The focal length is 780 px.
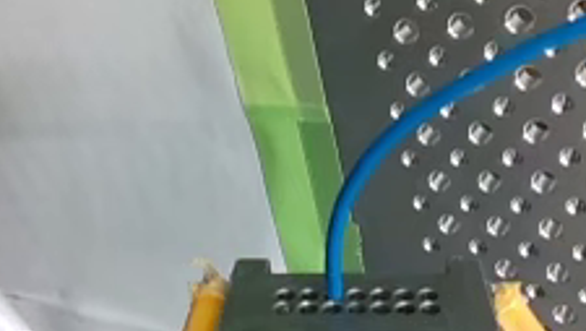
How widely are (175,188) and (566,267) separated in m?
0.19

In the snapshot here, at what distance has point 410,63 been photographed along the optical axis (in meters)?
0.28

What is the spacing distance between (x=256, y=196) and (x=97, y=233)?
0.14 meters

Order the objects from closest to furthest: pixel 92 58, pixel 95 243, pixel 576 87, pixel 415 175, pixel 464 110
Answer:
pixel 576 87 → pixel 464 110 → pixel 415 175 → pixel 92 58 → pixel 95 243

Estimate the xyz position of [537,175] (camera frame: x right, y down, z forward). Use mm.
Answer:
(88, 4, 276)

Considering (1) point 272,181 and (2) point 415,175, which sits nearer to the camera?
(2) point 415,175

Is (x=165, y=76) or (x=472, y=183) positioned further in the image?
(x=165, y=76)

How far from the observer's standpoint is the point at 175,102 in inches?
13.74

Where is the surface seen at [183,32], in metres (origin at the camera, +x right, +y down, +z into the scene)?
(-0.044, -0.054, 0.324)

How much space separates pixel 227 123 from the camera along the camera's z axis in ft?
1.11

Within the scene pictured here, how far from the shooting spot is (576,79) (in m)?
0.25

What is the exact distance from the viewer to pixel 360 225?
12.85 inches

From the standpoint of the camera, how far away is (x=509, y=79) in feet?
0.86

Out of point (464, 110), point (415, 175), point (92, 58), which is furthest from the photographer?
point (92, 58)

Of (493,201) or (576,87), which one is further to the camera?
(493,201)

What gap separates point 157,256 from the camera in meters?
0.42

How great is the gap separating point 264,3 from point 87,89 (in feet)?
0.40

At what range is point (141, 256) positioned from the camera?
43.5 centimetres

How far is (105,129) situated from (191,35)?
0.09m

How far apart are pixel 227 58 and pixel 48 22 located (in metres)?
0.10

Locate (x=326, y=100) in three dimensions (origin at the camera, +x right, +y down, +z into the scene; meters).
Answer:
(0.013, -0.025, 0.302)

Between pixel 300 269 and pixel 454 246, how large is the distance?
0.09 meters

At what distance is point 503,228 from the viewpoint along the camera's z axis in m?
0.29
